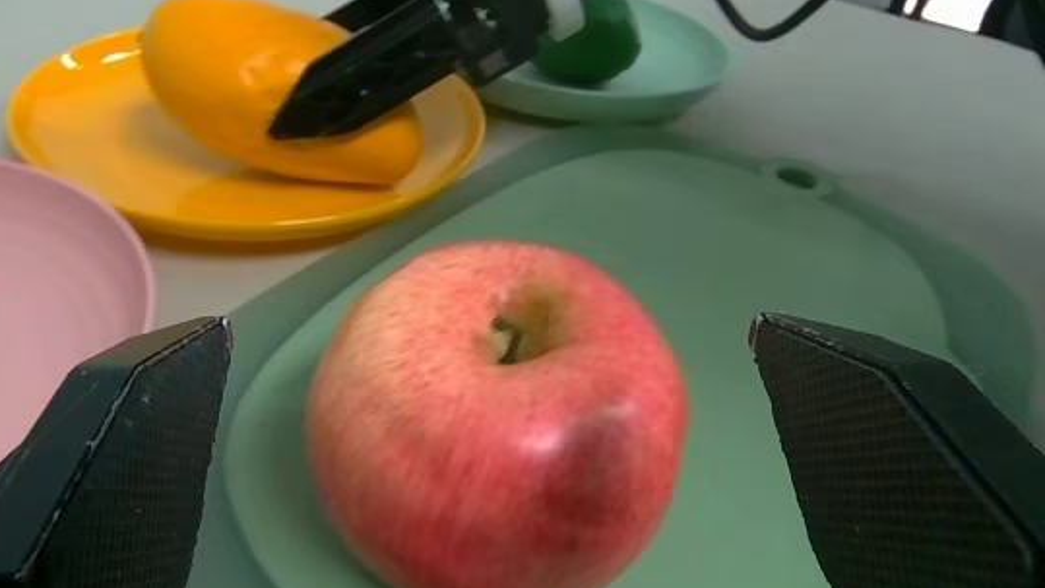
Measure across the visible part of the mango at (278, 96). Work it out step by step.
Physical size: about 6.2 cm
Edge pixels: (258, 169), (303, 14)
Size in the image = sqrt((303 - 258)^2 + (169 - 14)^2) = 161 px
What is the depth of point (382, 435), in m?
0.130
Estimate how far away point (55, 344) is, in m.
0.211
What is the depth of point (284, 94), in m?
0.268
